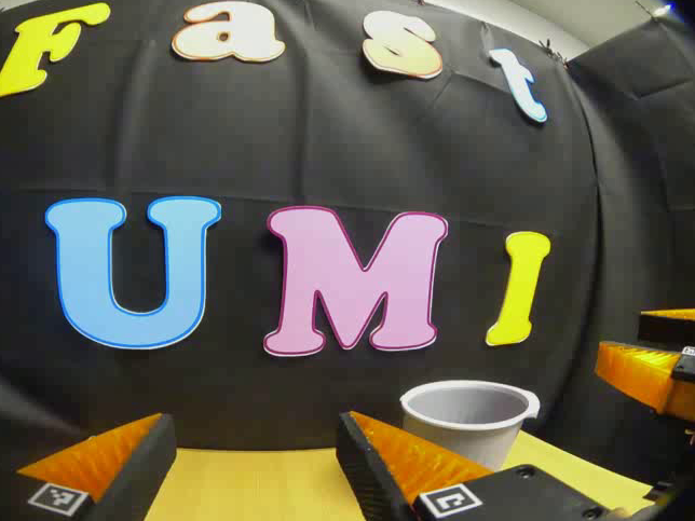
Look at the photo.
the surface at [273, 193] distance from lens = 72 cm
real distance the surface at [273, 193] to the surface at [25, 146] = 64 cm
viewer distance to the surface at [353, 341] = 77 cm
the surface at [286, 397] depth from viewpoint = 74 cm
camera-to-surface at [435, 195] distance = 84 cm
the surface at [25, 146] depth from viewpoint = 51 cm
